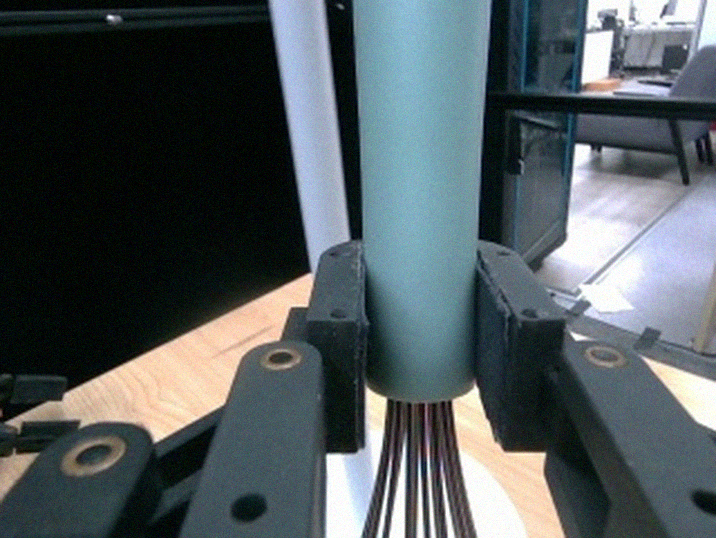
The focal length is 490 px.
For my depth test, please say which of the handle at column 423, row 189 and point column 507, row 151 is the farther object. point column 507, row 151
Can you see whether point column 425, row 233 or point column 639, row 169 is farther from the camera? point column 639, row 169
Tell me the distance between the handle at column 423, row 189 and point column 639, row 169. 3502 millimeters
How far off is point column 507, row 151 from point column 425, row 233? 1504 millimeters
